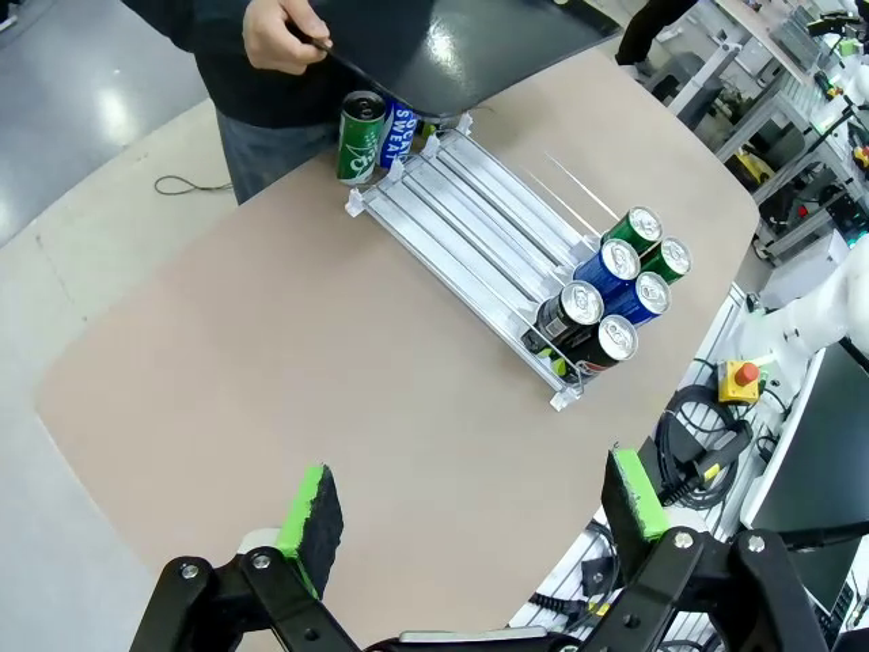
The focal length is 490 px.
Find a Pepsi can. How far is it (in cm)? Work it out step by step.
Position in the image: (614, 265)
Endpoints: (594, 254), (626, 286)
Size in the image = √((626 − 594)² + (286 − 254)²) = 45 px
Actual size ≈ 5.1 cm
Depth = focal length × actual size / size in the image = 490 × 5.1 / 45 = 55.5 cm
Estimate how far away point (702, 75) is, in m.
1.654
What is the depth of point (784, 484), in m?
0.759
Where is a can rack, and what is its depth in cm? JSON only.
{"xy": [463, 213], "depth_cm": 65.8}
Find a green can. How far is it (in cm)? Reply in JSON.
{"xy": [363, 109], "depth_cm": 53.0}
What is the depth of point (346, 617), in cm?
46.6
